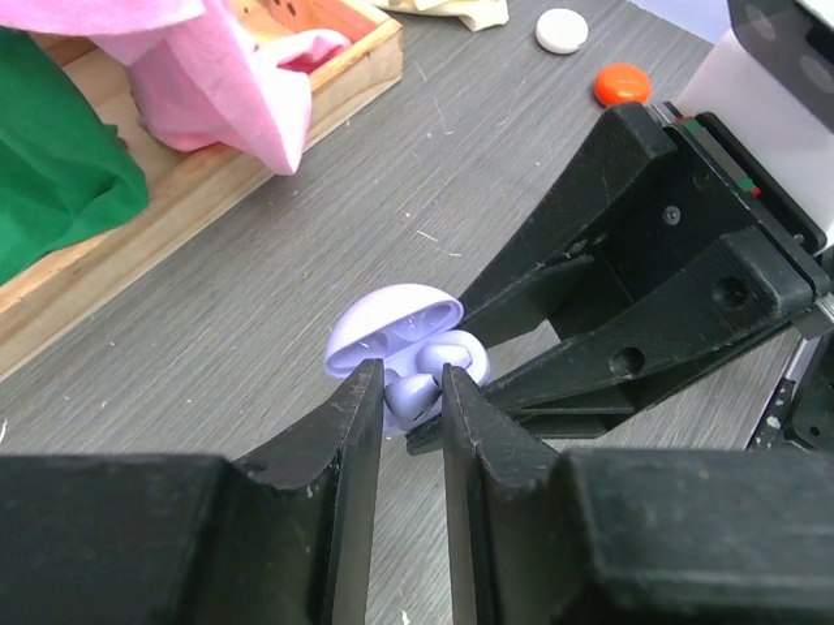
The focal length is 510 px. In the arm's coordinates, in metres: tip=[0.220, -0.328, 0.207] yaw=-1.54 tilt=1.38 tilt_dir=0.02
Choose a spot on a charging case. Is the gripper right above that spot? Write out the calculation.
Charging case: at (398, 319)
Where the gripper would land: (397, 487)
Error right in the picture ≈ -0.005 m
Error up in the picture ≈ 0.015 m
Picture right, in the arm's axes = (cos(yaw), sin(yaw)) = (cos(-1.54), sin(-1.54)) = (0.031, -1.000)
Picture up, in the arm's axes = (-sin(yaw), cos(yaw)) = (1.000, 0.031)
Move = error right × picture right + error up × picture up = -0.005 × (0.031, -1.000) + 0.015 × (1.000, 0.031) = (0.015, 0.005) m
Goal = tip + move = (0.220, -0.328) + (0.015, 0.005) = (0.235, -0.323) m
Distance to move = √(0.015² + 0.005²) = 0.016 m
Lined up (within 0.02 m)? 0.016 < 0.02, so yes
